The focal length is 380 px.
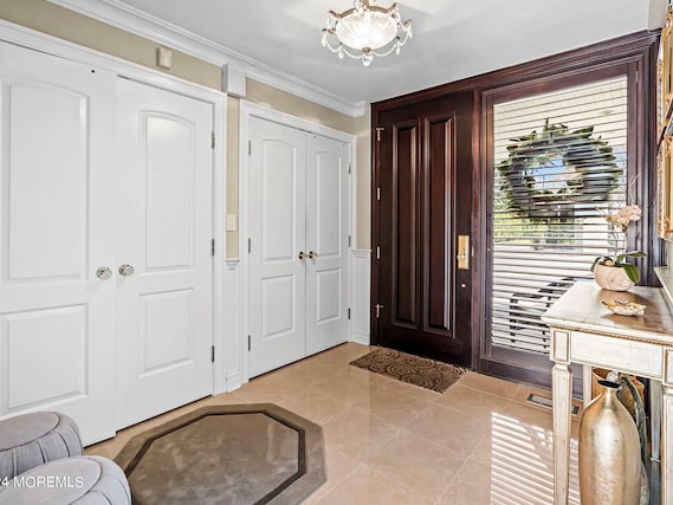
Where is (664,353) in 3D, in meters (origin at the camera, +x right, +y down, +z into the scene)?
(1.10, 0.34, 1.24)

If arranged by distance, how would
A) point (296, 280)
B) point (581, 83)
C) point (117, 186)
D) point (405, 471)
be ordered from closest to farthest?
point (405, 471) → point (117, 186) → point (581, 83) → point (296, 280)

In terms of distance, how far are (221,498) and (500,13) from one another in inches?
119

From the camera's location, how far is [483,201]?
3.13 m

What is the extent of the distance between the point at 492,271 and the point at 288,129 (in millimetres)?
2133

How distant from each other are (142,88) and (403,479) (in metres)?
2.69

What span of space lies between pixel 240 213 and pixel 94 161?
3.40 ft

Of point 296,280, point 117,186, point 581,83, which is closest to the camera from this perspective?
point 117,186

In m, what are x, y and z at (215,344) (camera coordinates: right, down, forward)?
(-0.89, 0.69, 2.82)

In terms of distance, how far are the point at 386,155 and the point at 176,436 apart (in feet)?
9.71

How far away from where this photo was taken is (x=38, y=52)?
6.47 ft

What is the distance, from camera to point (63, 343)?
2090 millimetres

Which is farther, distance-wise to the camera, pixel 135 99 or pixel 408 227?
pixel 408 227

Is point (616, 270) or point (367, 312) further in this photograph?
point (367, 312)

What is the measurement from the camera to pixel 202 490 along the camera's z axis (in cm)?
178

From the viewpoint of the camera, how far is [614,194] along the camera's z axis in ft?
8.33

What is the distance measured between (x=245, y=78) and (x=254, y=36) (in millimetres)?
424

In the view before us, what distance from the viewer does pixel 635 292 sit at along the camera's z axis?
1.94 m

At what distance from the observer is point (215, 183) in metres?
2.77

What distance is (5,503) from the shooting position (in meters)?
1.06

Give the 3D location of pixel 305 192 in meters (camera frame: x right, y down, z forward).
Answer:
(-0.28, -0.56, 3.52)

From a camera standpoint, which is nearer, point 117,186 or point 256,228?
point 117,186

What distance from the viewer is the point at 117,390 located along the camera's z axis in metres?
2.31
